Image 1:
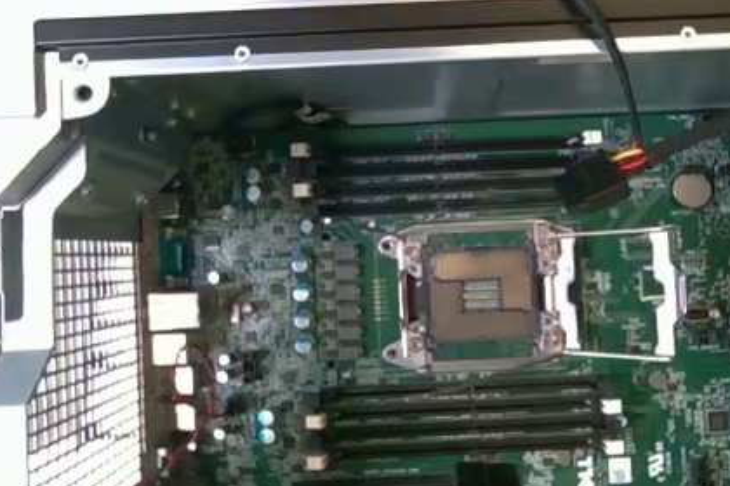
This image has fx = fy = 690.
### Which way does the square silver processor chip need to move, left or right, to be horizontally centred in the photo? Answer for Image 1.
left

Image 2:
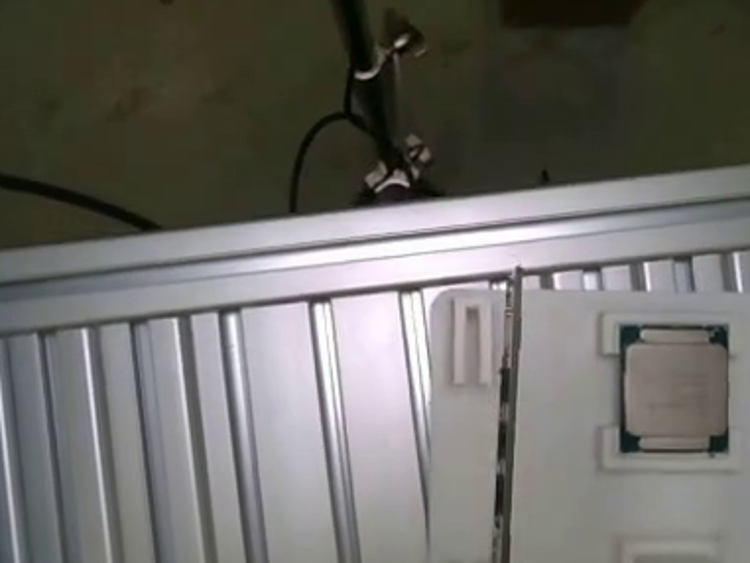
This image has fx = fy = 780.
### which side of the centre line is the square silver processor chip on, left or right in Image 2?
right

